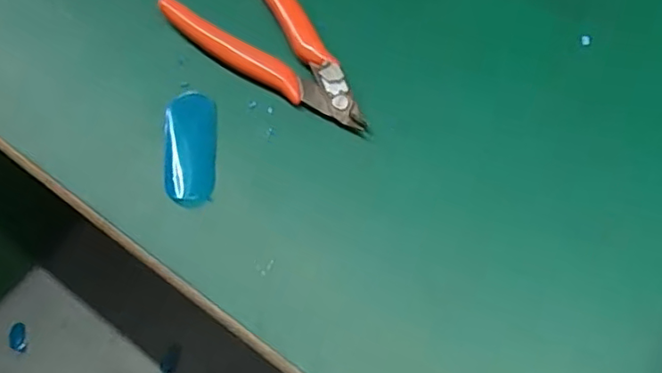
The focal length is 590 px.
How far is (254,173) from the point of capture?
10.84 inches

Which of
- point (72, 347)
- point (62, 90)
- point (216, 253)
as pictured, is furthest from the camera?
point (72, 347)

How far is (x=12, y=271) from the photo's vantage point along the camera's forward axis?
1116mm

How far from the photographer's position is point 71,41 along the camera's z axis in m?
0.385

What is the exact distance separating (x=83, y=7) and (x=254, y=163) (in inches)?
8.29

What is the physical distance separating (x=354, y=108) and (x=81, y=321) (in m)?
0.906

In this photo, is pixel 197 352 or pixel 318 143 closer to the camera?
pixel 318 143

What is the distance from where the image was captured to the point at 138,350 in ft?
3.312

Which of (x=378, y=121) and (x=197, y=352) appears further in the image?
(x=197, y=352)

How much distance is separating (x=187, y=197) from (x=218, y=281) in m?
0.043

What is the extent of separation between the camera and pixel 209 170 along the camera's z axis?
279 mm

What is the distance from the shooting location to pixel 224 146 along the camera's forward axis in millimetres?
282

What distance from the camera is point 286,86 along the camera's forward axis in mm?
284

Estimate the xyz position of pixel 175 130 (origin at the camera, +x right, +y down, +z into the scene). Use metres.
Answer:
(-0.075, -0.027, 0.286)

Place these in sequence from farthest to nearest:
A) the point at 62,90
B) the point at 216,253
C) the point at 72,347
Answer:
the point at 72,347 → the point at 62,90 → the point at 216,253

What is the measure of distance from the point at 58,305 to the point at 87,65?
0.787 metres

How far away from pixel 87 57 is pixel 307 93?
184mm

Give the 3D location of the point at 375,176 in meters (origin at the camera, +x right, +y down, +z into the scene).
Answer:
(0.021, -0.005, 0.274)

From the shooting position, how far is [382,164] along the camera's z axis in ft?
0.904

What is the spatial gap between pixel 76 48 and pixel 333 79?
0.200m

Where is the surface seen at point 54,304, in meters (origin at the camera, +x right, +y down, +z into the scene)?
(-0.485, 0.206, 1.041)

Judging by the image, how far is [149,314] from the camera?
1.017 m
